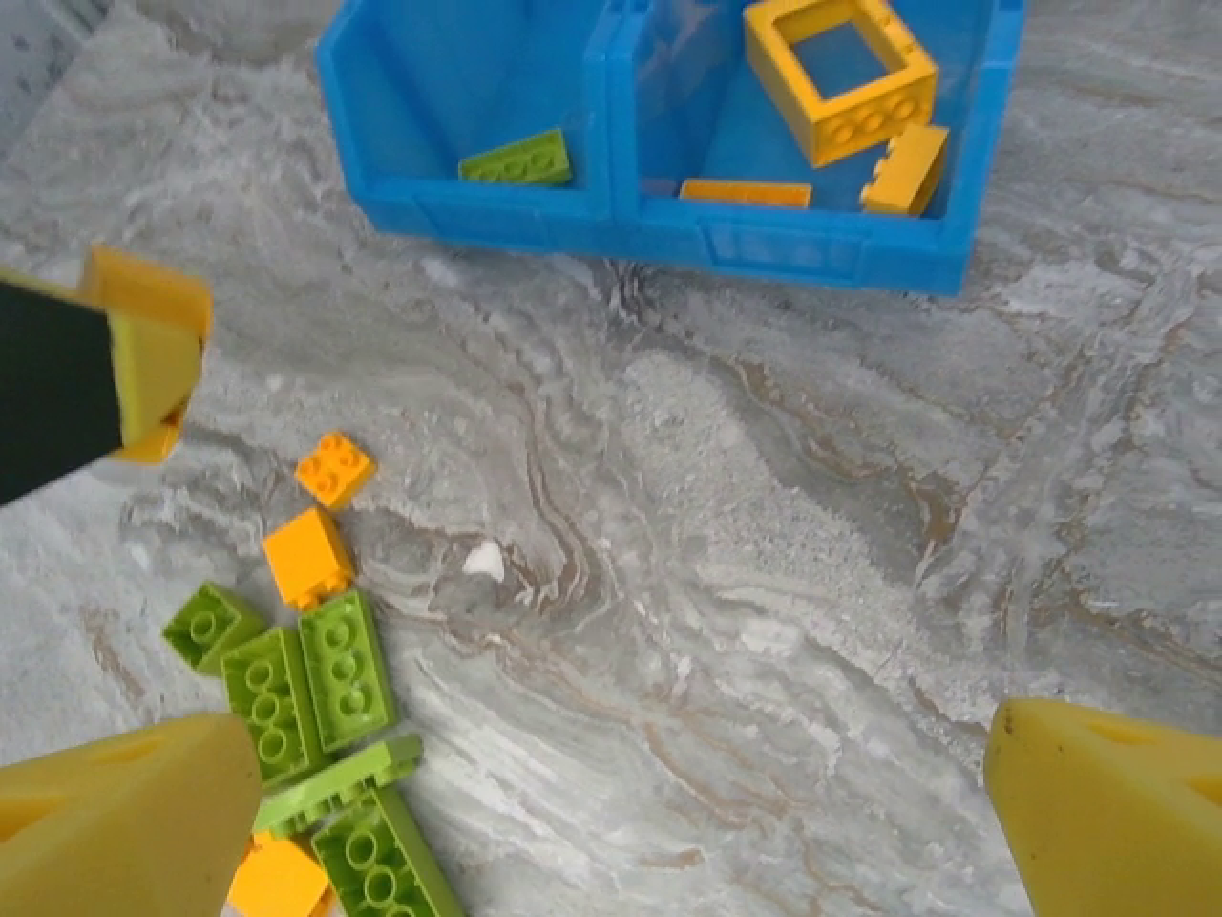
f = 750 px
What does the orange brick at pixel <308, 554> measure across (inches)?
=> 1.4 in.
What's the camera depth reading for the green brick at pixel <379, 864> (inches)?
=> 11.3 in.
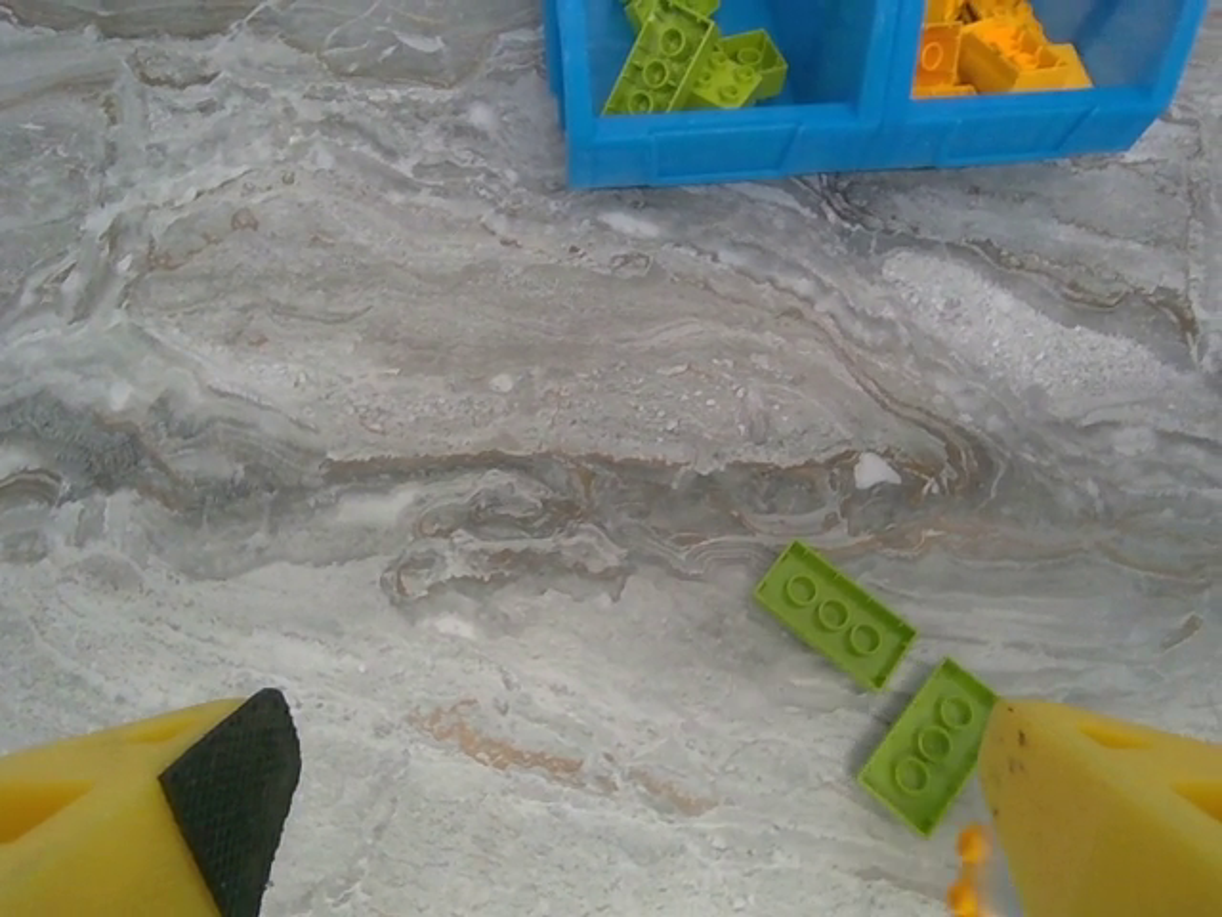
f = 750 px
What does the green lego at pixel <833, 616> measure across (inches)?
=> 1.3 in.
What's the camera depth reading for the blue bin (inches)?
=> 14.2 in.
